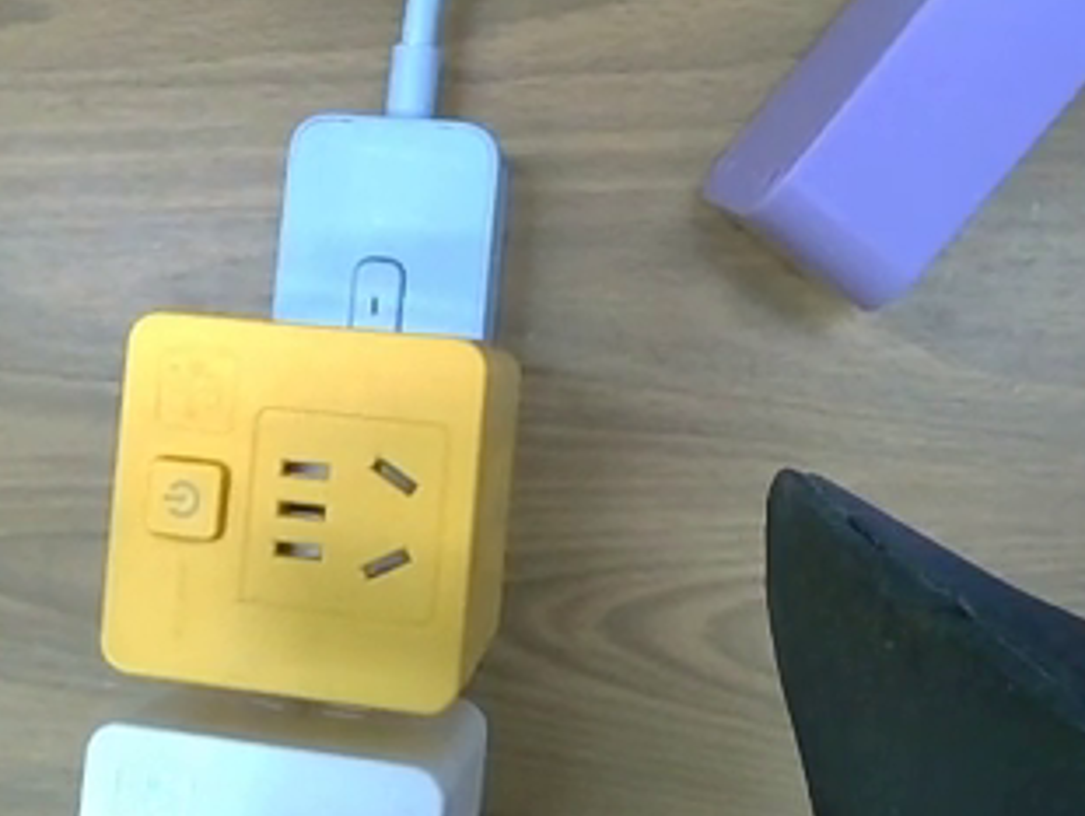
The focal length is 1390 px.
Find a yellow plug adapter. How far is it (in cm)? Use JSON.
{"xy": [313, 474], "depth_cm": 21.8}
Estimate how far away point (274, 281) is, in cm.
28.3
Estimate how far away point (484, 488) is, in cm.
22.4
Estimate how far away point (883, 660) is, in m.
0.111
